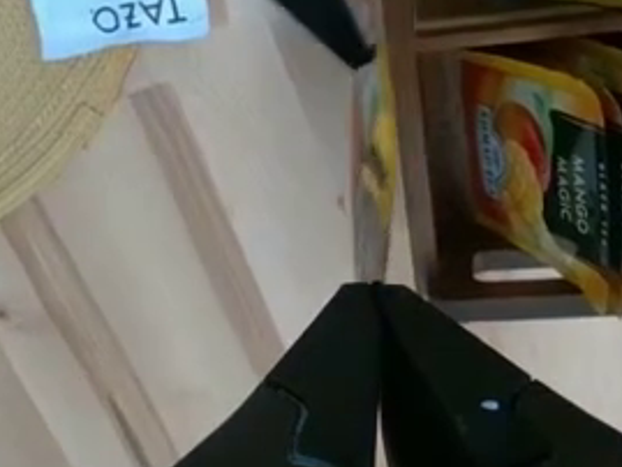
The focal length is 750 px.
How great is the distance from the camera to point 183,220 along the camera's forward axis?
305mm

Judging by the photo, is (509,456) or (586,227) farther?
(586,227)

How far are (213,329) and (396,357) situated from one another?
24.4cm

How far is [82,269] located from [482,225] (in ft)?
0.555

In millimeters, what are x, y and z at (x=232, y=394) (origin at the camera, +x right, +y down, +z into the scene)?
(-35, 71, 340)

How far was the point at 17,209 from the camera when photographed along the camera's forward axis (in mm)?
315

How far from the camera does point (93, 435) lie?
0.364 m

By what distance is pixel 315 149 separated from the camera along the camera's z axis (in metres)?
0.283

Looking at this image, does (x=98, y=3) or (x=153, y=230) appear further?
(x=153, y=230)

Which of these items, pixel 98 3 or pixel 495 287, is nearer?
pixel 495 287

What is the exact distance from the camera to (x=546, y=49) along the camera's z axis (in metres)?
0.211

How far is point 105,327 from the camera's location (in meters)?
0.335

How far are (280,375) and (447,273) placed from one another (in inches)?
6.65

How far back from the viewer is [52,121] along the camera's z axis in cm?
29.2

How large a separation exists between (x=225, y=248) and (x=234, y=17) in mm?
93

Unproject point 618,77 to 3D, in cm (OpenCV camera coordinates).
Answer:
(7.7, -3.9, 18.7)

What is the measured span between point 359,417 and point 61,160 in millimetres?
257

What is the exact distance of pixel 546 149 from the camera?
20.9 centimetres

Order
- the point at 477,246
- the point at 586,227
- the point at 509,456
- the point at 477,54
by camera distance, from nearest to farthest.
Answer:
the point at 509,456
the point at 586,227
the point at 477,54
the point at 477,246

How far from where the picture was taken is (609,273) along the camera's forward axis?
0.204m

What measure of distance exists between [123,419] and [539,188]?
0.751 ft

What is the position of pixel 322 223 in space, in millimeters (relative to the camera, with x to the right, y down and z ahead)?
(5, -4, 296)

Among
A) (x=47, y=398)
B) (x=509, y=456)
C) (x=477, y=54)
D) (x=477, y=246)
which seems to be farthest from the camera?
(x=47, y=398)
